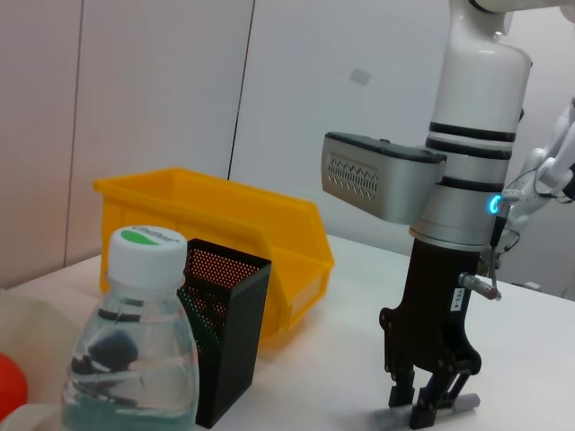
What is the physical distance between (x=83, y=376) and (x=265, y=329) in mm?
279

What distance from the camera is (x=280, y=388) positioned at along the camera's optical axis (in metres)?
0.46

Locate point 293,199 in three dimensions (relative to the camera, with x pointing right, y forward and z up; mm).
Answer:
(13, 597, 20)

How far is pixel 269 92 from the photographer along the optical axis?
916 millimetres

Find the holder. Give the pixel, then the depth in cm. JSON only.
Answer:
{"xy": [225, 341], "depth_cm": 37.7}

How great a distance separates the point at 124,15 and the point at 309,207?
0.29 m

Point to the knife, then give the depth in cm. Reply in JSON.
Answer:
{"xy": [449, 407], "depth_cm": 44.6}

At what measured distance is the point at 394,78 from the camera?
2.821 ft

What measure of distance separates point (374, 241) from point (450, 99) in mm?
575

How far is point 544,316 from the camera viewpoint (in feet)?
2.36

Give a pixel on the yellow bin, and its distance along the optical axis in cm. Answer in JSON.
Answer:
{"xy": [225, 233], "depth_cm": 48.4}

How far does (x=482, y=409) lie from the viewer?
0.48 meters

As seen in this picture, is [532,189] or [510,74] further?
[532,189]

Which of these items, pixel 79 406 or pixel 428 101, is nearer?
pixel 79 406

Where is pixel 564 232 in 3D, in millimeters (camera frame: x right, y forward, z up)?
(1177, 2300, -59)

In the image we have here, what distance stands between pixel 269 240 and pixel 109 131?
8.85 inches

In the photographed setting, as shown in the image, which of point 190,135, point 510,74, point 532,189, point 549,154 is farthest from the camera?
point 549,154

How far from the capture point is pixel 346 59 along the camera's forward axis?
87.3 centimetres

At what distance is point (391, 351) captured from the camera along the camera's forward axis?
1.406 feet

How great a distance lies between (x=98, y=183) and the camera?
0.52 meters
